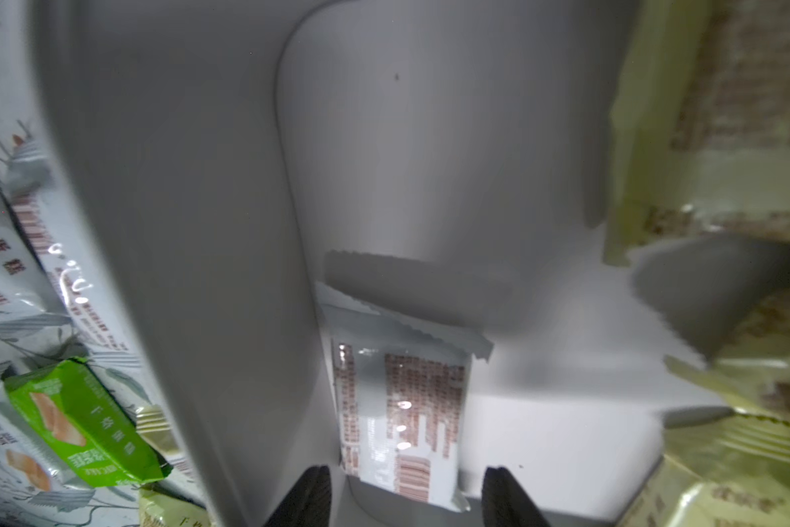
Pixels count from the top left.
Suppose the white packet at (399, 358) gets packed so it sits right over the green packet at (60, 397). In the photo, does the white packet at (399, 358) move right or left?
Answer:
left
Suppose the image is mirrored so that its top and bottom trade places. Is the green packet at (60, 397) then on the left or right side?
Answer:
left
